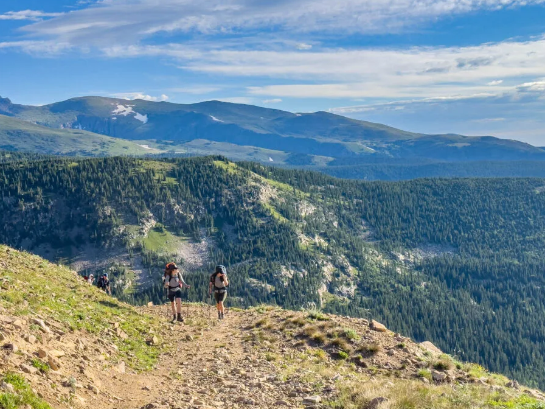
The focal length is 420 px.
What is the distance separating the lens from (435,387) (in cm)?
1843

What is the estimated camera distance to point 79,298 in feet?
91.0

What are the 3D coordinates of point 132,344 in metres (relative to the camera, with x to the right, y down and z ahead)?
(-7.54, 7.56, 22.82)

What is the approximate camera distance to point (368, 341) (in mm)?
25546

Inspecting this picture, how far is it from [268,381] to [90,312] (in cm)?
1208

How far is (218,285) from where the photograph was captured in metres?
33.6

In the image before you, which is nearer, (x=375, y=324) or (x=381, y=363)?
(x=381, y=363)

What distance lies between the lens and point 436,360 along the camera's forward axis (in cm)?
2338

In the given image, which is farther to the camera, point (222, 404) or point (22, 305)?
point (22, 305)

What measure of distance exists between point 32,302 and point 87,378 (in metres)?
7.55

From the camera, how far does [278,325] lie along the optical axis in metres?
29.1

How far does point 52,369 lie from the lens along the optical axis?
49.4 ft

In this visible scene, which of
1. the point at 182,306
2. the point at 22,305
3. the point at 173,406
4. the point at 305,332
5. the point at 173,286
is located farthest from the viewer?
the point at 182,306

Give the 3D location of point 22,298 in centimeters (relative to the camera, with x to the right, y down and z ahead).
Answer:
(-1246, 471, 2111)

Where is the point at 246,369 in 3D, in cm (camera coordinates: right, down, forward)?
(-129, 823, 2104)

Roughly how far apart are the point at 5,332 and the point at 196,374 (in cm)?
839

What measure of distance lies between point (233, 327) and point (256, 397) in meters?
13.6

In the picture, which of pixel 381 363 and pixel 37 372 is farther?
pixel 381 363

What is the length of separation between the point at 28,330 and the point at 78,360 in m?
2.30

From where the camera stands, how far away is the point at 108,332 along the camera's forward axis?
2257cm

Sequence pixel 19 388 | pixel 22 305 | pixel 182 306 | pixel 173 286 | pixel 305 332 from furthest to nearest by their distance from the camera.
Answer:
pixel 182 306, pixel 173 286, pixel 305 332, pixel 22 305, pixel 19 388

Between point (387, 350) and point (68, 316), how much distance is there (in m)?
17.8

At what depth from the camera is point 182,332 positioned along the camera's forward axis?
2881 centimetres
